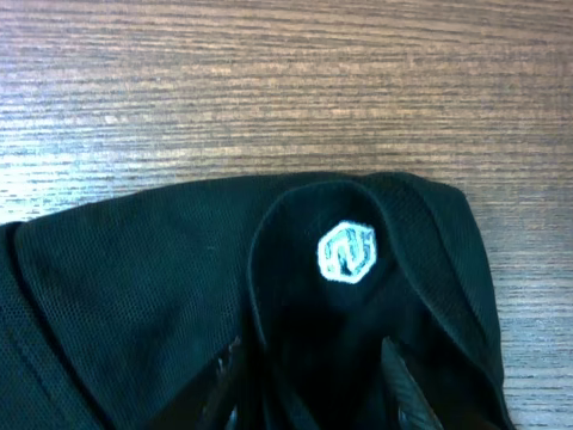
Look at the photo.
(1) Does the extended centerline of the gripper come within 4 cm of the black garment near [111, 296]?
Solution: No
